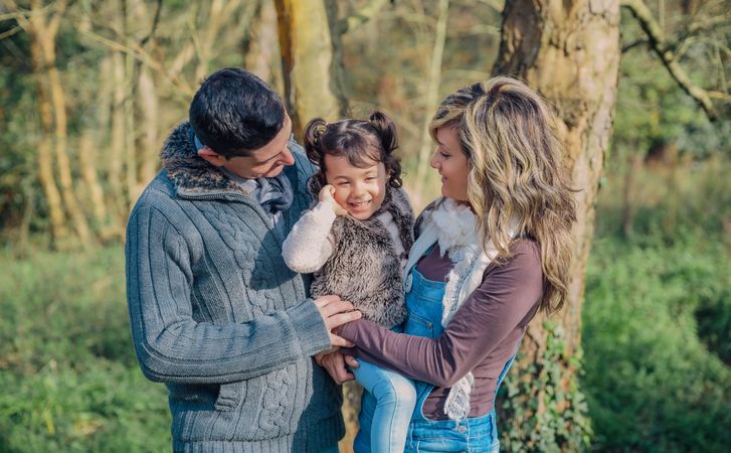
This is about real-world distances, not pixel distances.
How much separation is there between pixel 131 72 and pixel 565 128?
6630 millimetres

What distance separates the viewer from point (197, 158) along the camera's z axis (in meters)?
2.07

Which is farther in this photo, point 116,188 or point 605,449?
point 116,188

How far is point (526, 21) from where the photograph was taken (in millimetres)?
3303

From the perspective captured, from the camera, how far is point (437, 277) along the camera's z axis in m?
2.18

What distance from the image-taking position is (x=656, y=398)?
5.29 meters

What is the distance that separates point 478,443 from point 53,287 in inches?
263

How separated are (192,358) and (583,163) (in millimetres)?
2136

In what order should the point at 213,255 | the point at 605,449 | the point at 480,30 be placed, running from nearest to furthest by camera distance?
1. the point at 213,255
2. the point at 605,449
3. the point at 480,30

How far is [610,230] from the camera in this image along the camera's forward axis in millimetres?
9578

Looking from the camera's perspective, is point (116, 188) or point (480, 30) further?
point (116, 188)

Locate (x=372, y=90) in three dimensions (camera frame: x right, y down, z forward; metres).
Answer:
(0.14, -2.64, 13.64)

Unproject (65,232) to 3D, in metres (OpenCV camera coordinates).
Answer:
(-4.45, 0.08, 10.44)

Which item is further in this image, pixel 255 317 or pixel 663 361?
pixel 663 361

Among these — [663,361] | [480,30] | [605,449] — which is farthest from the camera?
[480,30]

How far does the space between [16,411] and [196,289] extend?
370cm

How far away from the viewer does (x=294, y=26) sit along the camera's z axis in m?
3.32

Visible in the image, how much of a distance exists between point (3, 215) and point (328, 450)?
1045 centimetres

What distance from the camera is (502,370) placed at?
88.6 inches

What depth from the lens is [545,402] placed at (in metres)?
3.55

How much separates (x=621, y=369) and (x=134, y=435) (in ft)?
12.4

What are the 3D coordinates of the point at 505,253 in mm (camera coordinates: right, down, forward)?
(395, 75, 1987)

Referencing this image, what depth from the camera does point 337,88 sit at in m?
3.49
